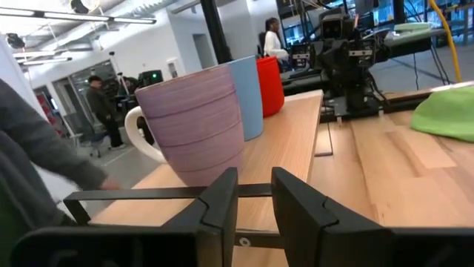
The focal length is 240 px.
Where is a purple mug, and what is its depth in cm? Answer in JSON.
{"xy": [197, 122], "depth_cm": 18.7}
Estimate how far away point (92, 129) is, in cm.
461.2
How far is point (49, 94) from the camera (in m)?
4.653
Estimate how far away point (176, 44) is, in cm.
483.3
